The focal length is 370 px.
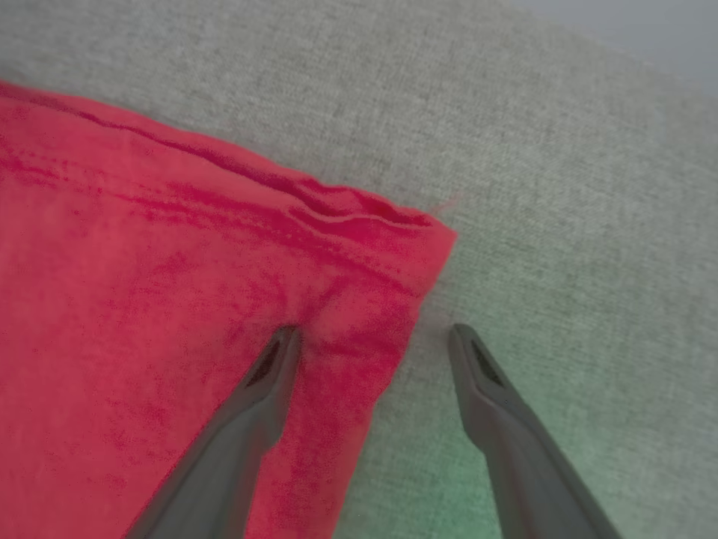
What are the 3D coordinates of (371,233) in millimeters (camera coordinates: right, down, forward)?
(4, -12, 127)

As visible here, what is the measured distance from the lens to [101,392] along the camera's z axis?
0.120 meters

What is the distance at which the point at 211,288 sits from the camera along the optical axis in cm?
12.5

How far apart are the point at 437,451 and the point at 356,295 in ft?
0.190

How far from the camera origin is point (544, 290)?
0.131 metres

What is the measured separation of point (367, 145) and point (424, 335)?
0.230ft

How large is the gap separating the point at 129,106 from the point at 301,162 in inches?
2.45

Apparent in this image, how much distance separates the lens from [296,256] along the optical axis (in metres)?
0.126

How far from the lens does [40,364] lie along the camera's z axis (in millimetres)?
120

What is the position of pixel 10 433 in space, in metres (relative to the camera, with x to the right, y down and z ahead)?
(-0.113, 0.053, 0.117)

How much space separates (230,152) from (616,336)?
15.3 cm

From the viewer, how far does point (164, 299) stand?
12.4 cm

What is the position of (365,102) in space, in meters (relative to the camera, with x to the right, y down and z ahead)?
(0.002, -0.061, 0.136)

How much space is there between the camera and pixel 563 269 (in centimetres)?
13.3

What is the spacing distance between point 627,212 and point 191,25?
17.6cm

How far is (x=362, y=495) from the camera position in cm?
11.9

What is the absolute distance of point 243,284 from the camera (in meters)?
0.125

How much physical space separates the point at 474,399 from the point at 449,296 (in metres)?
0.050
